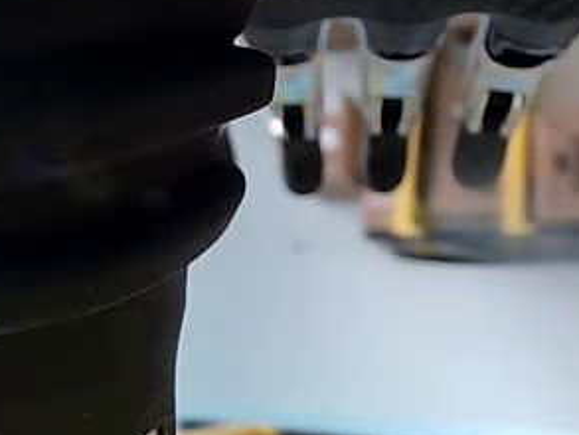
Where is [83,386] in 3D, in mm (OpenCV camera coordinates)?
(-20, 16, 57)

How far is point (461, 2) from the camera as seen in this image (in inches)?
2.76

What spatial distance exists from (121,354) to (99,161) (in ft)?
0.072

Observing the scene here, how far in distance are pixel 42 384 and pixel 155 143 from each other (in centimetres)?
2.6

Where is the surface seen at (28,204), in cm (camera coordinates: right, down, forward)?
(-2.0, -0.1, 4.7)

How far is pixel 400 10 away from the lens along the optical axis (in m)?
0.072

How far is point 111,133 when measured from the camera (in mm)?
44

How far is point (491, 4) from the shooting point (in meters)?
0.071

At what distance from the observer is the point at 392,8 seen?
7.2 centimetres

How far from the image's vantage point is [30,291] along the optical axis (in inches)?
1.83

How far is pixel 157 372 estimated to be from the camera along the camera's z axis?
63 mm

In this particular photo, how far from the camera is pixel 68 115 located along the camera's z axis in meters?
0.042

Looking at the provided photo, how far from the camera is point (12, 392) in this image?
5.4 cm

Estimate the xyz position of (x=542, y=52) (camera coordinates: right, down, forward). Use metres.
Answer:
(0.040, -0.026, 0.096)
